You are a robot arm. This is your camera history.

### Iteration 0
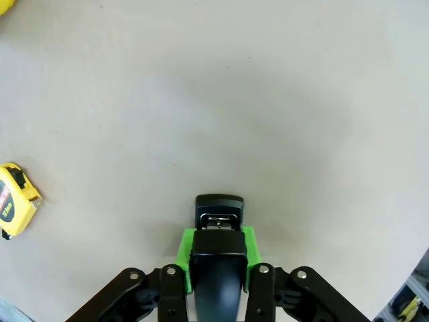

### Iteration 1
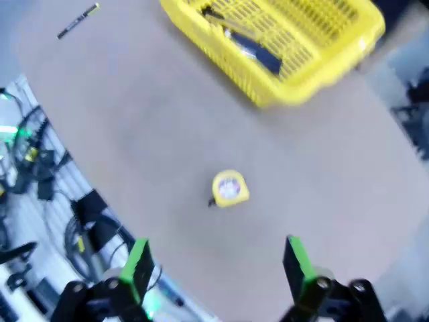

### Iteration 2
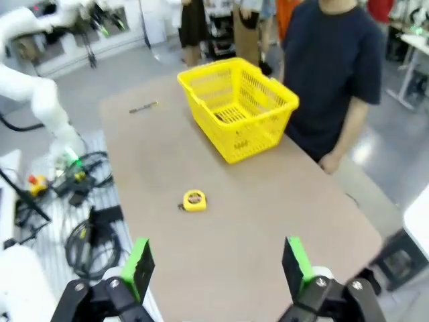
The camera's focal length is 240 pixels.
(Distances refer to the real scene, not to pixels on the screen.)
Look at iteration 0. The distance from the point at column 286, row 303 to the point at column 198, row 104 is 12cm.
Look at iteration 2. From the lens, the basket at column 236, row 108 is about 94cm away.
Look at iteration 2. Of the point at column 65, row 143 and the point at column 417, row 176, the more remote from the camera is the point at column 417, row 176.
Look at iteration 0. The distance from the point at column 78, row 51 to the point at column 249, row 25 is 12cm.
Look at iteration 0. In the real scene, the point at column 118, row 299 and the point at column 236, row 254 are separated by 6cm, point to point.
